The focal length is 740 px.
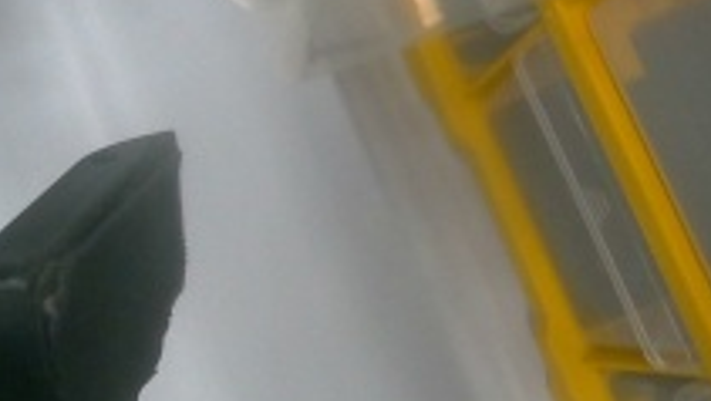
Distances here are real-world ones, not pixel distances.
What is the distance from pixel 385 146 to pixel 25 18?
0.164 meters

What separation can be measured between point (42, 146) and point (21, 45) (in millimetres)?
45

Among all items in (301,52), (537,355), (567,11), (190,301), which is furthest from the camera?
(537,355)

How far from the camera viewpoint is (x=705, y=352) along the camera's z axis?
0.713 ft

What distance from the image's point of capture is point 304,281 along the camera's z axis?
0.313 metres

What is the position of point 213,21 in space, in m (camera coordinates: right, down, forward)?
(-0.063, -0.080, 0.324)

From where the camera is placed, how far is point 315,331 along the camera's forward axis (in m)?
0.311

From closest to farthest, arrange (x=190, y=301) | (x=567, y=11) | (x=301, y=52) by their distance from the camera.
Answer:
(x=301, y=52) < (x=567, y=11) < (x=190, y=301)

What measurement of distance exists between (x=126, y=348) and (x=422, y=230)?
0.824 feet

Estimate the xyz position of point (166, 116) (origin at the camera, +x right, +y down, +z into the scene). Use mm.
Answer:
(-80, -37, 314)

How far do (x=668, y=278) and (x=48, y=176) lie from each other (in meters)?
0.236

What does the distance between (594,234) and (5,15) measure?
0.254 metres

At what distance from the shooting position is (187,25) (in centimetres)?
32.2

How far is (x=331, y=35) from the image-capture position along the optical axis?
16.8cm

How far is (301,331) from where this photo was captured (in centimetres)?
31.0

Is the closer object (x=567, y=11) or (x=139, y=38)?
(x=567, y=11)

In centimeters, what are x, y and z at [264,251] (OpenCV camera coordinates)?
(-3.8, 2.1, 31.2)

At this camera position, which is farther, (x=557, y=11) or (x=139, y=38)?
(x=139, y=38)

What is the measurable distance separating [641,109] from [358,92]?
14.7 centimetres

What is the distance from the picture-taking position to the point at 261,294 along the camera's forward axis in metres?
0.309

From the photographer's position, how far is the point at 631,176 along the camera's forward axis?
21.8 centimetres

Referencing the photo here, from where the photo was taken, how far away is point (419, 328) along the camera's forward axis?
0.318 metres
